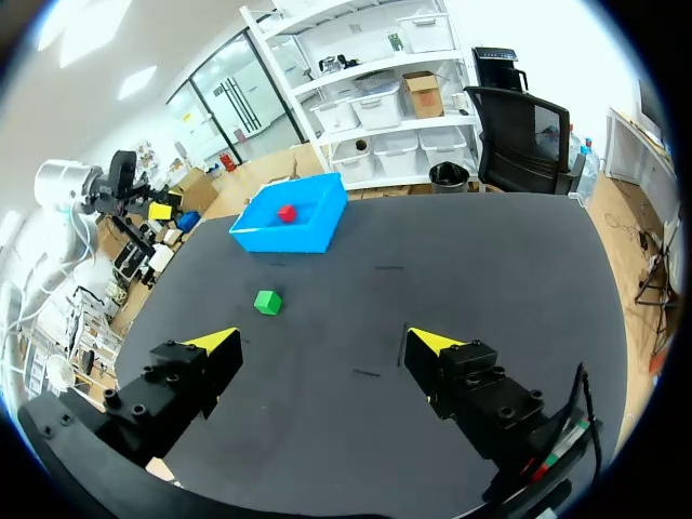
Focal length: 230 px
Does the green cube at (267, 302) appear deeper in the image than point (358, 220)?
nope

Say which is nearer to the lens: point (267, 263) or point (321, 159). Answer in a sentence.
Comparing point (267, 263) and point (321, 159), the smaller distance from the camera belongs to point (267, 263).

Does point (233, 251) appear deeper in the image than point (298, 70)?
nope

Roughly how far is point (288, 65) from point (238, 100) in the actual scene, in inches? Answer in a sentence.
Point (238, 100) lies at a distance from point (288, 65) of about 44.8 inches.

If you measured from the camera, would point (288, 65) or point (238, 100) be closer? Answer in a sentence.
Of point (288, 65) and point (238, 100), the camera is closer to point (288, 65).

